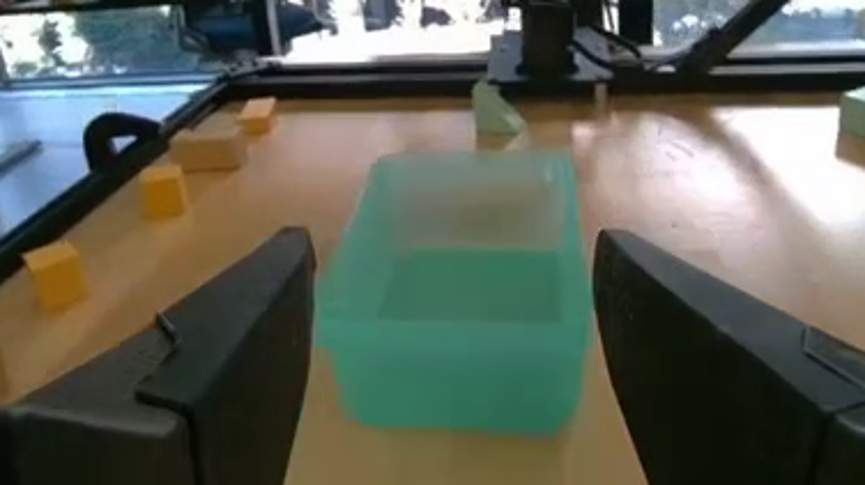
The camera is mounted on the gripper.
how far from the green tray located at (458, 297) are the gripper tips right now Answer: 35.6 centimetres
